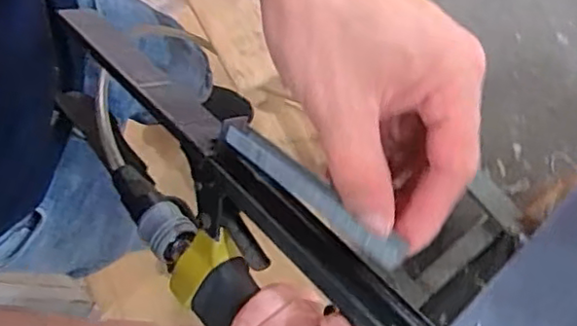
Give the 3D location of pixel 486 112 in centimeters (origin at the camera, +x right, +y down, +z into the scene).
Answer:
(51.2, -13.0, 163.0)

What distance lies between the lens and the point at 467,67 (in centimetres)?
23.2

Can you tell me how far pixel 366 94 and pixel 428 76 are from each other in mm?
24

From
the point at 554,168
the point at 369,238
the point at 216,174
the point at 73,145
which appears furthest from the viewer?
the point at 554,168

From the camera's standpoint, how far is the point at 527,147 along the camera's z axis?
1.627m

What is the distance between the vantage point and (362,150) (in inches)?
9.69

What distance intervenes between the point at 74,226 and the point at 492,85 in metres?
1.283

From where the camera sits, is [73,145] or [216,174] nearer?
[216,174]

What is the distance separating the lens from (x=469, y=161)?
0.243m

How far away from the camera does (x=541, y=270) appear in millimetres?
857

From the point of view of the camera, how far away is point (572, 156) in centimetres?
160.8

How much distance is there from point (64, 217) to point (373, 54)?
50.8cm

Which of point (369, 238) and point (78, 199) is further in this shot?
point (78, 199)

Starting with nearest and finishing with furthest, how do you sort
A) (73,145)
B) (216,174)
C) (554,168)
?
(216,174)
(73,145)
(554,168)

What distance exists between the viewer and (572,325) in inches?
33.09

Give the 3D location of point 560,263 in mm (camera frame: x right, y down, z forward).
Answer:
(369, 136, 857)

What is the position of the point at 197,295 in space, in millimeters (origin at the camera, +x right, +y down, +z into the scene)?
(-50, 73, 350)

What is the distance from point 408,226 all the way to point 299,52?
0.084 metres

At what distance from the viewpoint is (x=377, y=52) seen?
0.765 ft

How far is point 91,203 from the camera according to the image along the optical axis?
707 mm

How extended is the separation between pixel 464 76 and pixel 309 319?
0.480ft

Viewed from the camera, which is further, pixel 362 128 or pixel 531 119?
pixel 531 119

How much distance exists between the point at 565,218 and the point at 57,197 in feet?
2.208
